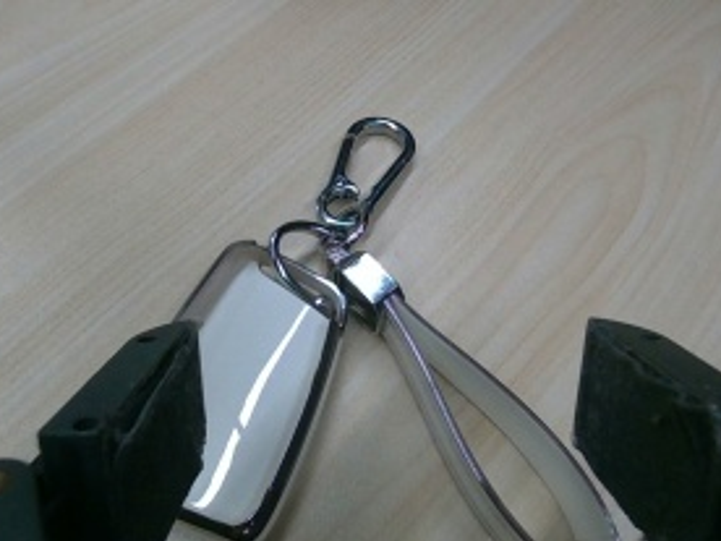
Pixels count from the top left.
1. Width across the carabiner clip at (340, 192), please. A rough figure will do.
Around 2 cm.
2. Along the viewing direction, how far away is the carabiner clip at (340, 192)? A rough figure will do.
Around 16 cm.
